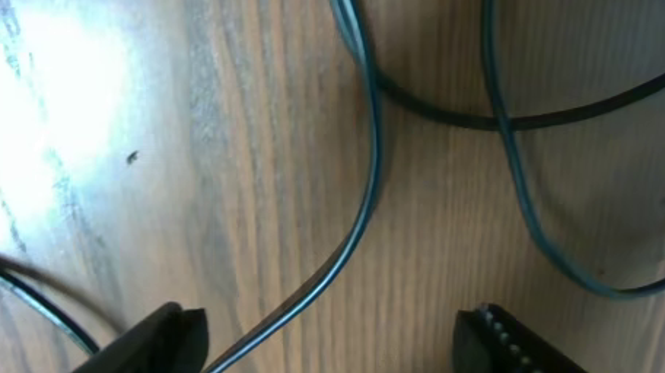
Input: Camera distance of the spot at pixel (38,110)? Tell me briefly.
Output: Around 5.9 inches.
Input: What depth would a depth sensor at the camera report for the spot at pixel (430,351)? Tell me briefly.
Output: Depth: 8.5 inches.
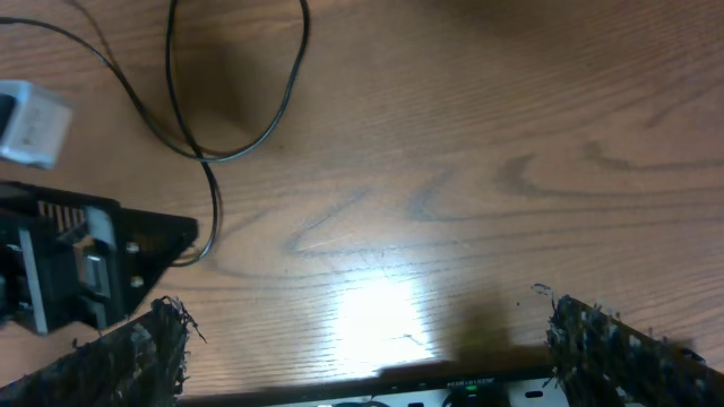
Input: Camera distance of the spot at pixel (46,185)? Tell me briefly.
Output: Around 17.2 inches.
Input: What depth would a depth sensor at the camera report for the spot at pixel (356,294)? Tell me briefly.
Output: Depth: 15.2 inches.
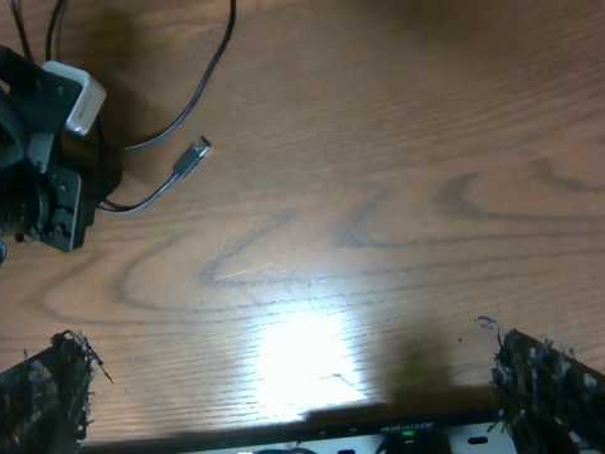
Input: Camera distance of the spot at pixel (490,30)? Tell me briefly.
Output: Around 13.4 inches.
Input: What depth would a depth sensor at the camera report for the spot at pixel (291,33)? Tell me briefly.
Output: Depth: 14.2 inches.
